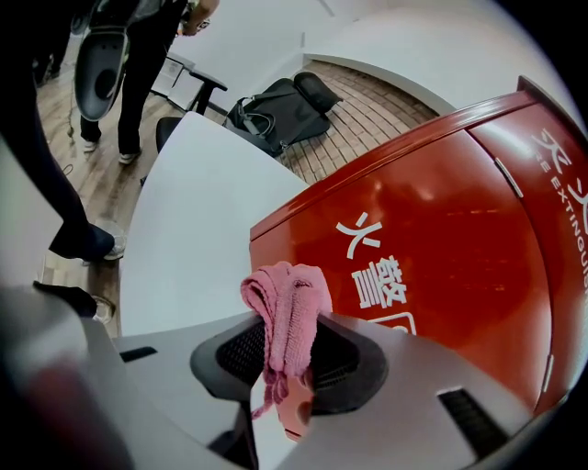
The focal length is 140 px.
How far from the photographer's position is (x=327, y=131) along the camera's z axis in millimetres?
696

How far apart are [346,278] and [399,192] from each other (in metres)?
0.08

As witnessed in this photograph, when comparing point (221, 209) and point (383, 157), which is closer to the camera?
point (383, 157)

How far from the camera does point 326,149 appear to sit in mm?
686

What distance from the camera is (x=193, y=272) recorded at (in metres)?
0.15

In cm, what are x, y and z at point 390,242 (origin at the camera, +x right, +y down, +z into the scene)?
(7.7, 0.1, 9.2)

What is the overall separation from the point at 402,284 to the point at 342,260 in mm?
51

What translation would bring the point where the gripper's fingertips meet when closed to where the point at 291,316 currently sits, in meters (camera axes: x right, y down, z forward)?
(0.008, -0.007, -0.028)

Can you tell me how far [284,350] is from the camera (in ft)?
0.24

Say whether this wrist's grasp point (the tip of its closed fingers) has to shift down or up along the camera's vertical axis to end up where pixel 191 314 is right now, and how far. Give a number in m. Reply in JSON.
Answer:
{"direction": "down", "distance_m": 0.033}

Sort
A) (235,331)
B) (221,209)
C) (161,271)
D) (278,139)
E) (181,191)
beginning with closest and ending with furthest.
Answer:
(235,331)
(161,271)
(181,191)
(221,209)
(278,139)

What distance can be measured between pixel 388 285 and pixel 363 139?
76.8 centimetres

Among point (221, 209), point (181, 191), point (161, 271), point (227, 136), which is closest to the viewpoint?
point (161, 271)

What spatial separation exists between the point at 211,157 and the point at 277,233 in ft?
0.76

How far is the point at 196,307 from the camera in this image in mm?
139

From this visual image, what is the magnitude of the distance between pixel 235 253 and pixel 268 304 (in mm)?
144

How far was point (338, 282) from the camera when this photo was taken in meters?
0.11

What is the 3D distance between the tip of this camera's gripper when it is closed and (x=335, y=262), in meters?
0.06

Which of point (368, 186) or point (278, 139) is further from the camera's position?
point (278, 139)

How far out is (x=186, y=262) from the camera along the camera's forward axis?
0.15 metres

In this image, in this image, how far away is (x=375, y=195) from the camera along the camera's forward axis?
4.14 inches

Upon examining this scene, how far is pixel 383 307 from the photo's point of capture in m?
0.09

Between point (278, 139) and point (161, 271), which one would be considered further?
point (278, 139)

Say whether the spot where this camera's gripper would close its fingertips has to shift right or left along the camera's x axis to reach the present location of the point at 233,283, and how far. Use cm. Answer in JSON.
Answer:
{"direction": "left", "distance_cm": 7.3}

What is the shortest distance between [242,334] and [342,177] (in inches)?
6.07

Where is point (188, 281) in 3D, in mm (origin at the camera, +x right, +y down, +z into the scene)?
(-122, 49, 144)

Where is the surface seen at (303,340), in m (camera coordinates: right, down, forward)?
(0.009, 0.059, 0.072)
